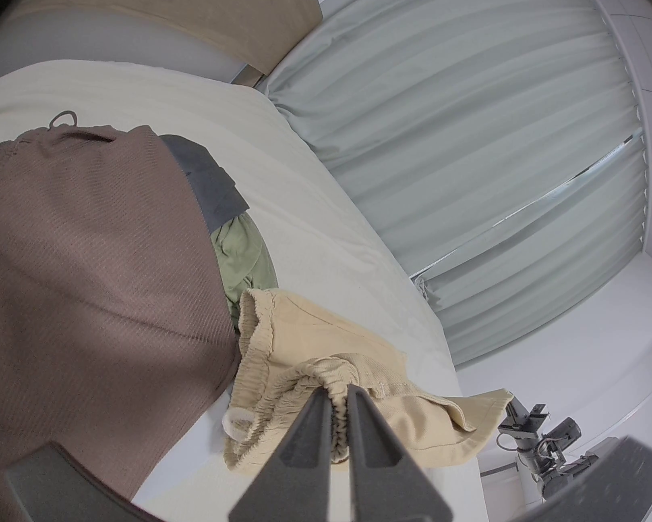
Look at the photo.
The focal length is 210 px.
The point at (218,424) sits 0.121 meters from the camera.
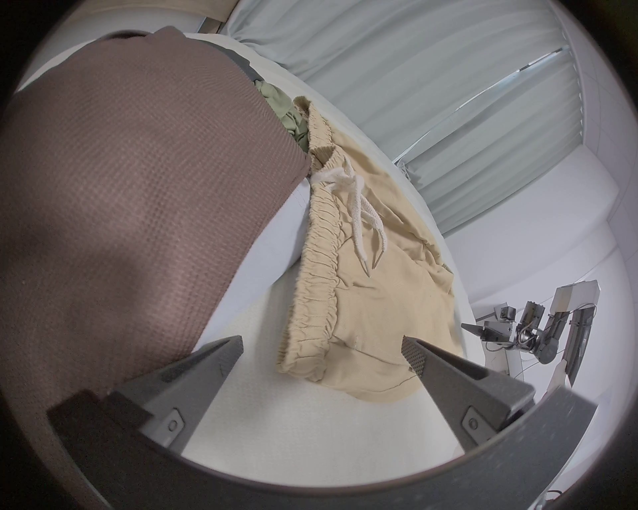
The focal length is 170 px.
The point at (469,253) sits 1.617 meters from the camera.
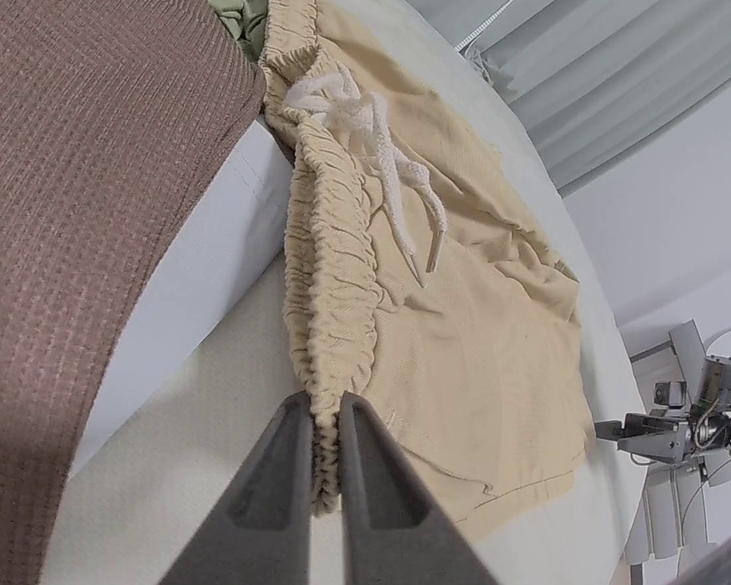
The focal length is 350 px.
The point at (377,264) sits 0.124 meters from the camera.
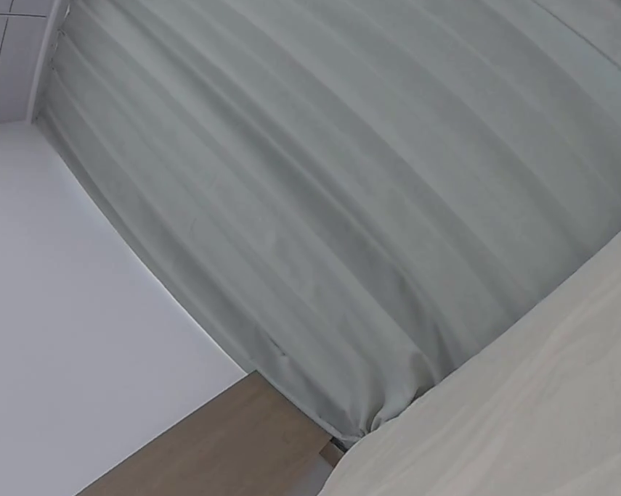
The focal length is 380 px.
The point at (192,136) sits 1.380 meters from the camera.
